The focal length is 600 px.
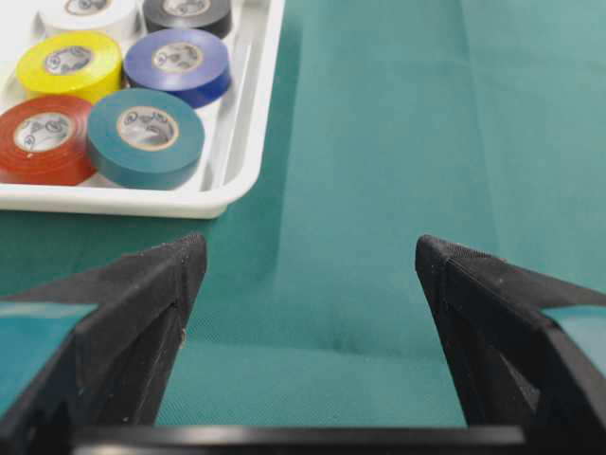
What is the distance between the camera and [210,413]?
0.284 m

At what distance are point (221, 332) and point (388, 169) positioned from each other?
15.7cm

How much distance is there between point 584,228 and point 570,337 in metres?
0.300

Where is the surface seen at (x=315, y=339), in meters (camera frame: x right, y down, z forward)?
(0.011, 0.060, 0.309)

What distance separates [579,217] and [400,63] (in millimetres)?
182

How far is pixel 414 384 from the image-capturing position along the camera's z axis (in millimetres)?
294

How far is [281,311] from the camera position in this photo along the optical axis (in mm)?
321

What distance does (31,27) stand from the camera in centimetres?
47.9

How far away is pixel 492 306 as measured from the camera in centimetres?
11.3

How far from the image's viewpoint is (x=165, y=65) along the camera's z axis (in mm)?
433

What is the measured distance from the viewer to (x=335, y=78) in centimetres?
45.4

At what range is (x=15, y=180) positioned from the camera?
14.33 inches

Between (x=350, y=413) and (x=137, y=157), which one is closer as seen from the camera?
(x=350, y=413)

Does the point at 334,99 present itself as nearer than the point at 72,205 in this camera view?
No

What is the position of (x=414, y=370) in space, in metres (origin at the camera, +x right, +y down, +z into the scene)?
(0.060, 0.073, 0.299)

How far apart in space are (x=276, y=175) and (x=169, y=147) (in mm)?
69

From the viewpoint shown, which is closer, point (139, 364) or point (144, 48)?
point (139, 364)

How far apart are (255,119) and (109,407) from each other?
0.844 ft

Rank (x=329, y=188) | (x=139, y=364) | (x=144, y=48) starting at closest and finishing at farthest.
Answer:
(x=139, y=364), (x=329, y=188), (x=144, y=48)

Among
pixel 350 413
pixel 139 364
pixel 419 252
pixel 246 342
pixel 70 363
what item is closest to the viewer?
pixel 70 363

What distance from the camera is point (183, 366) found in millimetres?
300

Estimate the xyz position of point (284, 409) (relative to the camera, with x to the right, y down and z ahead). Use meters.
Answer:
(-0.004, 0.088, 0.285)

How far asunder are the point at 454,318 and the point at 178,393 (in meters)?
0.186
